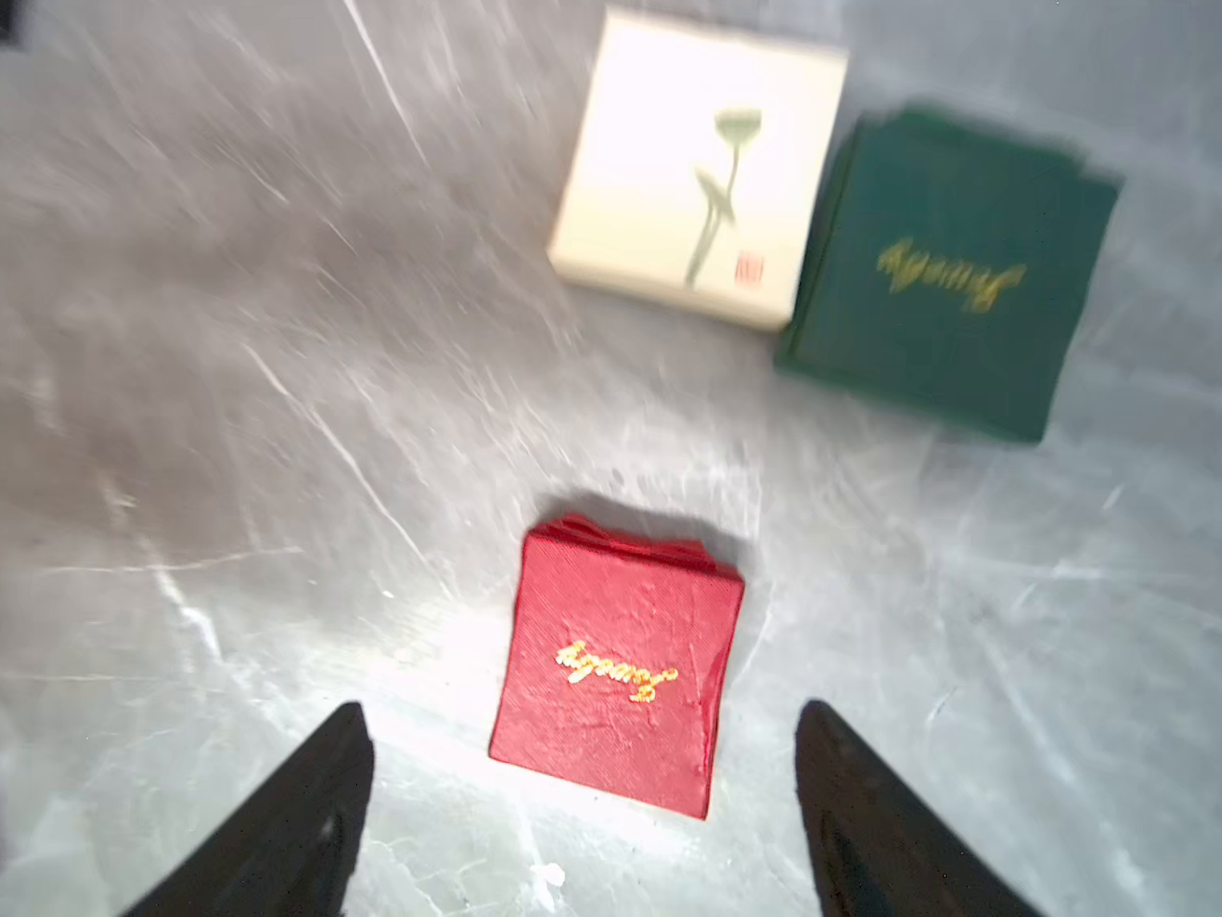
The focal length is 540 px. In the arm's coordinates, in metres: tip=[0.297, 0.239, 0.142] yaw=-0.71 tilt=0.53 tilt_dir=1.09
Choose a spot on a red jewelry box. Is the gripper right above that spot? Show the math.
Red jewelry box: at (627, 604)
Going straight down, the gripper lands at: (623, 584)
Gap right in the picture: about 0.002 m
Gap up in the picture: about -0.008 m
Picture right, in the arm's axes = (cos(yaw), sin(yaw)) = (cos(-0.71), sin(-0.71)) = (0.758, -0.652)
Picture up, in the arm's axes = (-sin(yaw), cos(yaw)) = (0.652, 0.758)
Move = gap right * picture right + gap up * picture up = 0.002 * (0.758, -0.652) + (-0.008) * (0.652, 0.758) = (-0.004, -0.007) m
Target = tip + move = (0.297, 0.239) + (-0.004, -0.007) = (0.293, 0.232) m
Distance to move = sqrt((-0.004)^2 + (-0.007)^2) = 0.008 m
Lined up (within 0.02 m)? 0.008 < 0.02, so yes
